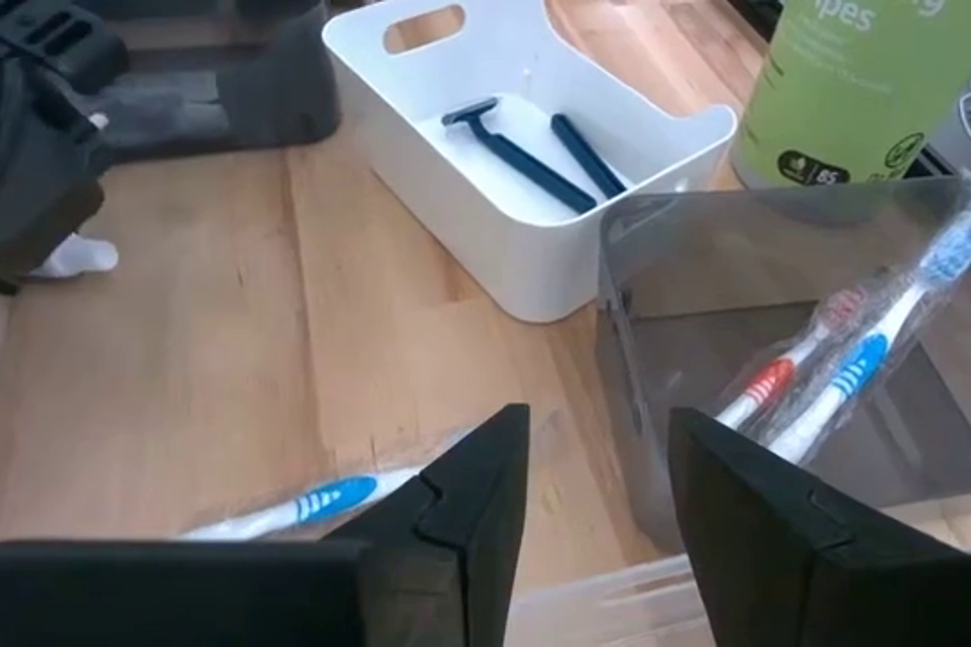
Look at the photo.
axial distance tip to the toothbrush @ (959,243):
0.161 metres.
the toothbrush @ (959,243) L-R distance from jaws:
Right 0.170 metres.
